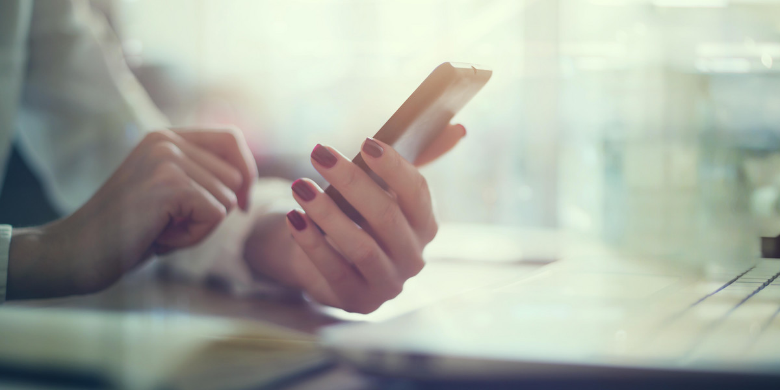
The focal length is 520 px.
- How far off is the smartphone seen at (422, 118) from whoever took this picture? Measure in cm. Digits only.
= 33.5
